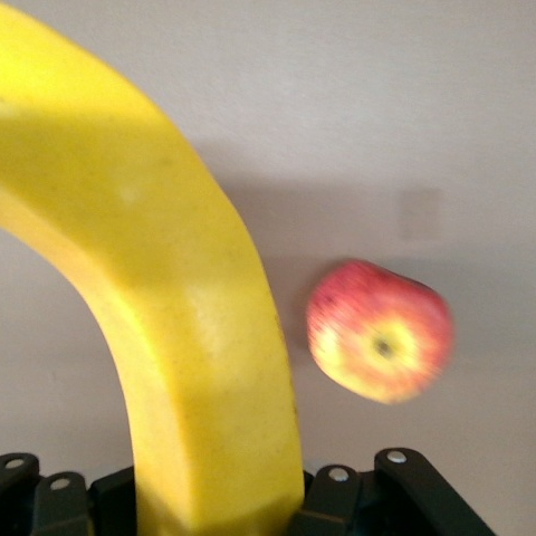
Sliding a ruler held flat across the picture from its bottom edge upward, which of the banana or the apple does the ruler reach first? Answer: the apple
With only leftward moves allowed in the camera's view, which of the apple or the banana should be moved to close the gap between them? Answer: the apple
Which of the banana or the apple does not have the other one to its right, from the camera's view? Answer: the apple
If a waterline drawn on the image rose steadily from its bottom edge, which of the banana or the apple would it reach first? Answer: the apple
